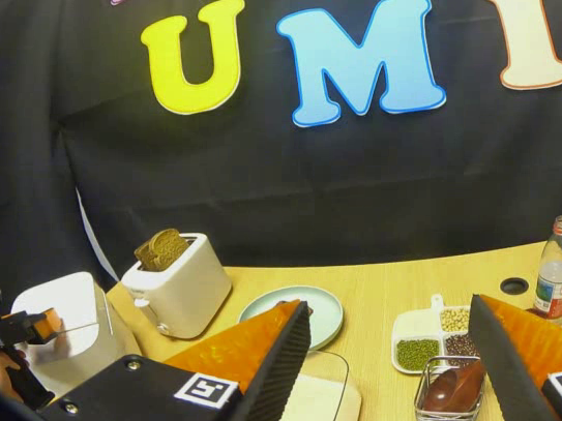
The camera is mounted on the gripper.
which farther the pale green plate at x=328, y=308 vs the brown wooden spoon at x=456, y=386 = the pale green plate
